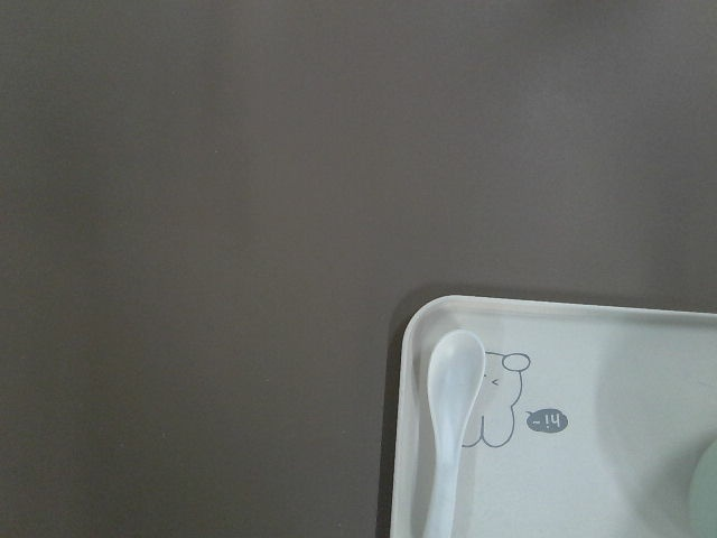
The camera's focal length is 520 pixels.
**Camera-to-point (269, 489) range (centimeters)?**
32.9 cm.

**How far away from the viewer does point (670, 381) sit (centimeters)?**
35.8 cm.

**How far away does point (216, 498) sit from the point where this was shot (centimeters)?**
32.6 cm.

**Please verify whether the lens is less than 10 cm from point (110, 181).**
Nope.

**I'd like to know the distance between point (289, 18) and point (110, 181). Give it in centimeters.**
15.7 cm.

**does point (289, 18) sit further than 50 cm away from the lens**
Nope.

**Determine whether point (270, 297) is positioned at a distance of less than 20 cm from the camera.**
Nope.

